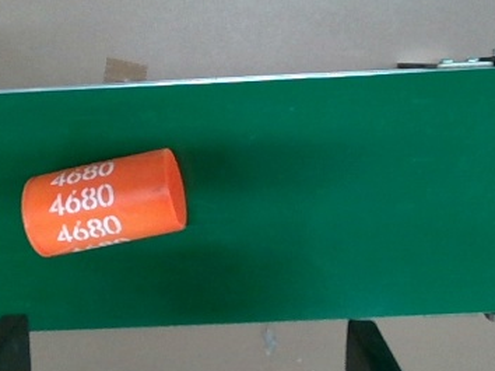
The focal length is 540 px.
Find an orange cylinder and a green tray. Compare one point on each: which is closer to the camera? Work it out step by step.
Orange cylinder: at (118, 200), depth: about 26.8 cm
Green tray: at (379, 193), depth: about 31.8 cm
Compare the depths: 26.8 < 31.8
Answer: orange cylinder
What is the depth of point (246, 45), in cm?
37.4
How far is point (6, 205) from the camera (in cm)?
32.4
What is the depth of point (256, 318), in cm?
33.0
